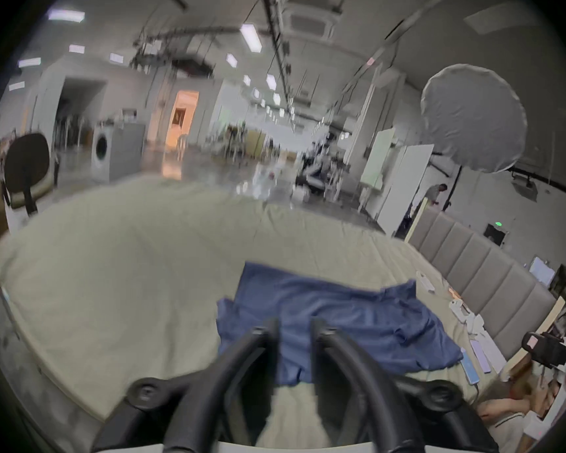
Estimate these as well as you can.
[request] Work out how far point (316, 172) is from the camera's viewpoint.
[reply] 4.29 meters, roughly.
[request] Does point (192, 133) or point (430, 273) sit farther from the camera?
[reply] I'd go with point (192, 133).
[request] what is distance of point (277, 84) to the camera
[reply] Close to 6.11 meters.
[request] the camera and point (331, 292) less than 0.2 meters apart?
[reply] no
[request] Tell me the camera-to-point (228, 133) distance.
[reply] Roughly 6.00 meters.
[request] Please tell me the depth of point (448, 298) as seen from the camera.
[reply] About 0.62 meters.
